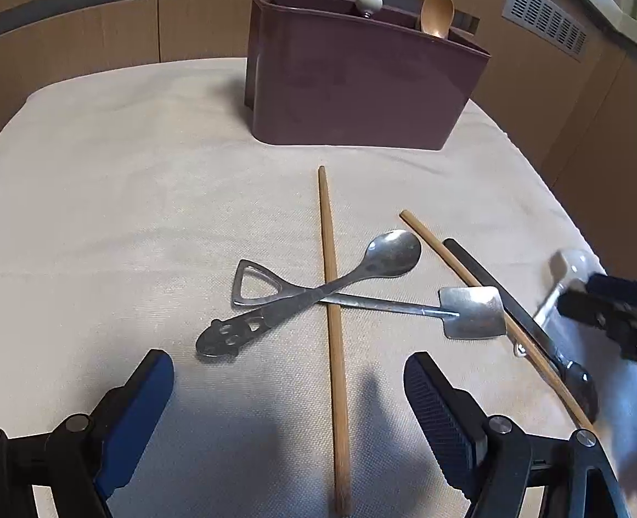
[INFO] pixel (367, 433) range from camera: 13.2 cm
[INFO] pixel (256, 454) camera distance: 11.8 cm
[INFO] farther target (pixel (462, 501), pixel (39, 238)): Pixel (39, 238)
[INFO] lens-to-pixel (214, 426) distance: 12.0 cm
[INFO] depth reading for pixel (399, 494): 11.6 cm
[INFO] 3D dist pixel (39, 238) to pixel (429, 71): 28.6 cm
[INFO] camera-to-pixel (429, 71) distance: 21.3 cm
